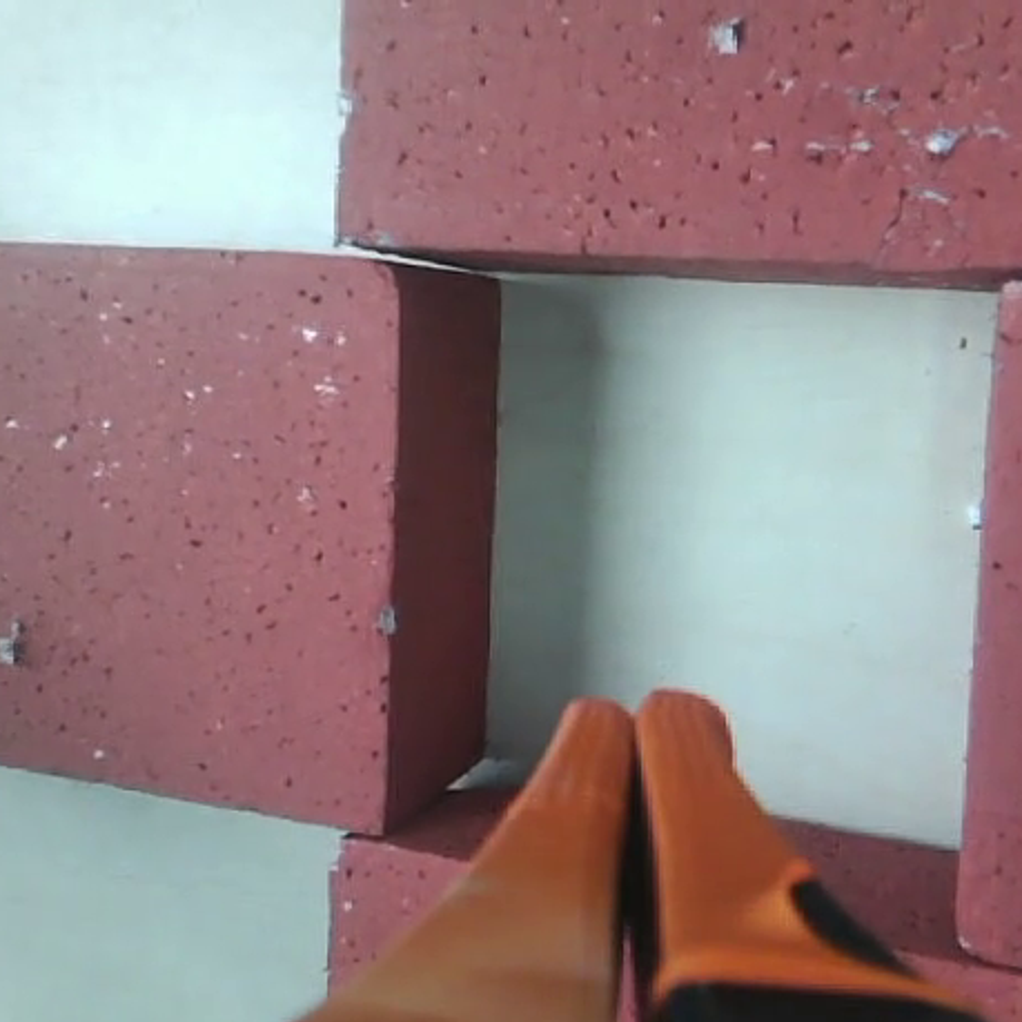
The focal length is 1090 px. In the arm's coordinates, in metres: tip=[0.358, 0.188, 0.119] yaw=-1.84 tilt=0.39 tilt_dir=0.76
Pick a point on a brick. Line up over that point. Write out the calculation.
Brick: at (210, 462)
Spot straight below the gripper: (830, 547)
Error right in the image ≈ -0.124 m
Error up in the image ≈ 0.017 m
Image right, in the arm's axes = (cos(yaw), sin(yaw)) = (cos(-1.84), sin(-1.84)) = (-0.266, -0.964)
Image up, in the arm's axes = (-sin(yaw), cos(yaw)) = (0.964, -0.266)
Move = error right * image right + error up * image up = -0.124 * (-0.266, -0.964) + 0.017 * (0.964, -0.266) = (0.049, 0.115) m
Target = tip + move = (0.358, 0.188) + (0.049, 0.115) = (0.407, 0.303) m
Length of the move = sqrt(0.049^2 + 0.115^2) = 0.125 m
Lined up already (within 0.02 m)? 0.125 >= 0.02, so no
